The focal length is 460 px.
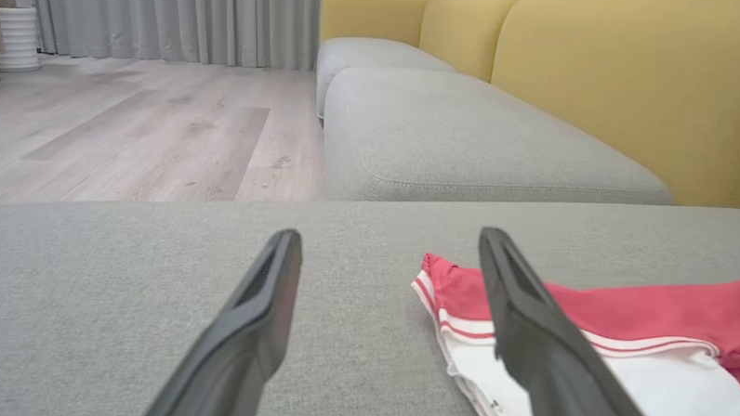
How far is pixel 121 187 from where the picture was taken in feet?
4.43

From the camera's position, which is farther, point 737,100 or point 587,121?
point 587,121

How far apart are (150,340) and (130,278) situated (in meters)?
0.07

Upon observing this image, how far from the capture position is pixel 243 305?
82 millimetres

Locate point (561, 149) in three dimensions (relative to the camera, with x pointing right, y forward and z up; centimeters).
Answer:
(33.2, 77.1, 10.2)

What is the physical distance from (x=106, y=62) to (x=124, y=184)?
2.35 meters

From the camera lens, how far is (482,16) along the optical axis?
69.65 inches

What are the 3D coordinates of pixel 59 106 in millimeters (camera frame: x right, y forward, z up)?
(-1415, 2084, 464)

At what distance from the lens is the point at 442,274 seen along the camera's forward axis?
11.33 inches

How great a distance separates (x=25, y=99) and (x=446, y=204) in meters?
2.44

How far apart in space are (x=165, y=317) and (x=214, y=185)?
1.20m

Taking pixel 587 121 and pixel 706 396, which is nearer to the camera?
pixel 706 396

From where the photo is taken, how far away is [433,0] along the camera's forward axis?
8.357ft

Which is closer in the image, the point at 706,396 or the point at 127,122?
the point at 706,396

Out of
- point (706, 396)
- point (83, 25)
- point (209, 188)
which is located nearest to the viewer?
point (706, 396)

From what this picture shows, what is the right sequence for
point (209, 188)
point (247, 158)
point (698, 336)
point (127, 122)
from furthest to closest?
point (127, 122), point (247, 158), point (209, 188), point (698, 336)

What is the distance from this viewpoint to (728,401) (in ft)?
0.70

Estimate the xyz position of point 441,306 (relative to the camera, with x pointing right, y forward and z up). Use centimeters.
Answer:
(4.3, 27.0, -5.9)

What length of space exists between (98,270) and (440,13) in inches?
91.81

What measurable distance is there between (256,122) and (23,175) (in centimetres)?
93.3

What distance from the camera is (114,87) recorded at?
2533 millimetres

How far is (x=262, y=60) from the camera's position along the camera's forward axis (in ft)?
11.70

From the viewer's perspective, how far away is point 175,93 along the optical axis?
2.52 m
